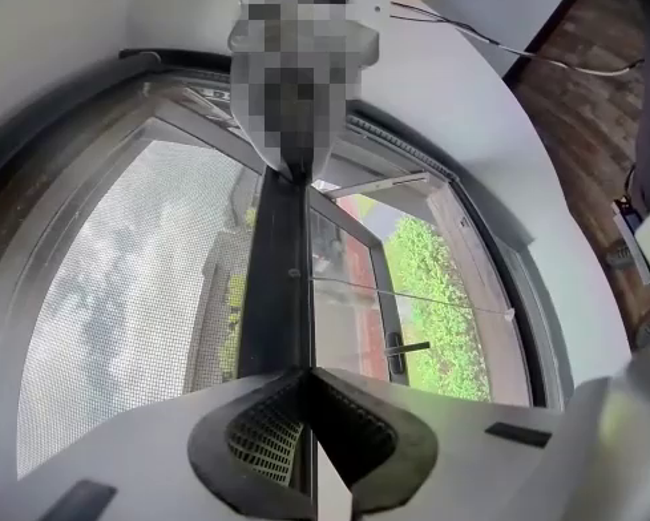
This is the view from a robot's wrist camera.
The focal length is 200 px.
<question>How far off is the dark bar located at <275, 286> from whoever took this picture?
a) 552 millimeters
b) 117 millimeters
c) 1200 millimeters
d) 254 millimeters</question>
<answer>b)</answer>
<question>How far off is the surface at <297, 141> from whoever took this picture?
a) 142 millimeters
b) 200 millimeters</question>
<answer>a)</answer>
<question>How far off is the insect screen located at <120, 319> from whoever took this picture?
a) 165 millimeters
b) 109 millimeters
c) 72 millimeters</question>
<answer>a)</answer>
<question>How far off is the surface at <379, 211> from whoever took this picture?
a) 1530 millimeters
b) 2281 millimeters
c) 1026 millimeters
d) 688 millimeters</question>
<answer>d)</answer>
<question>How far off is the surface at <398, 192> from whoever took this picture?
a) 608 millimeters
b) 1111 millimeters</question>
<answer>a)</answer>
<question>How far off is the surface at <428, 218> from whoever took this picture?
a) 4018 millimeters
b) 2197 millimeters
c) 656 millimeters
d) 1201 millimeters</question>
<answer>c)</answer>
